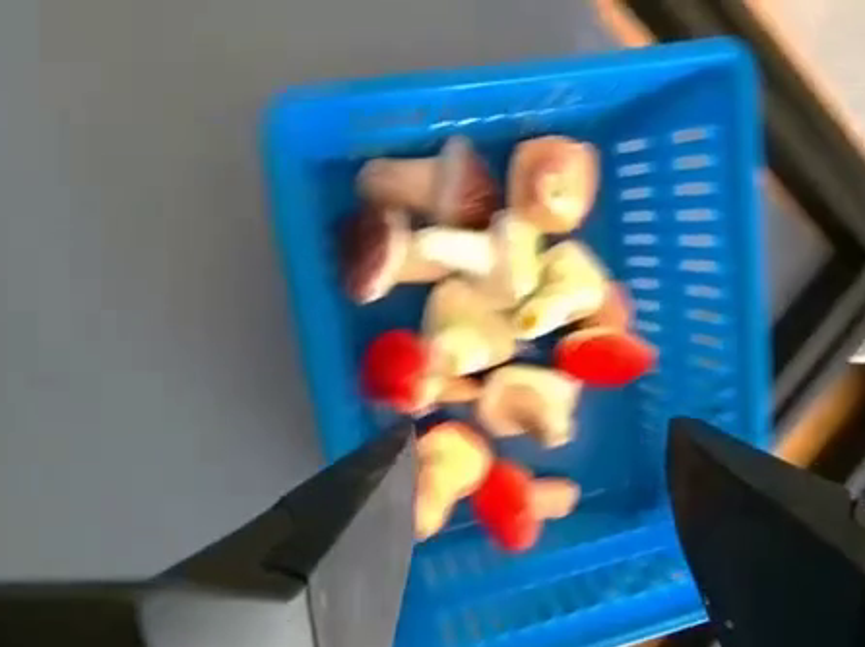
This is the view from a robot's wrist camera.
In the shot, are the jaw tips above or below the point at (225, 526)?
The jaw tips appear above the point at (225, 526) in the shot.
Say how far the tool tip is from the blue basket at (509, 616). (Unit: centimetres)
9.5 cm from the fingertips.
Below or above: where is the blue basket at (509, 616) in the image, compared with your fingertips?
In the image, the blue basket at (509, 616) is below the fingertips.
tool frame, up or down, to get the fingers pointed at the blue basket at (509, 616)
Go down.
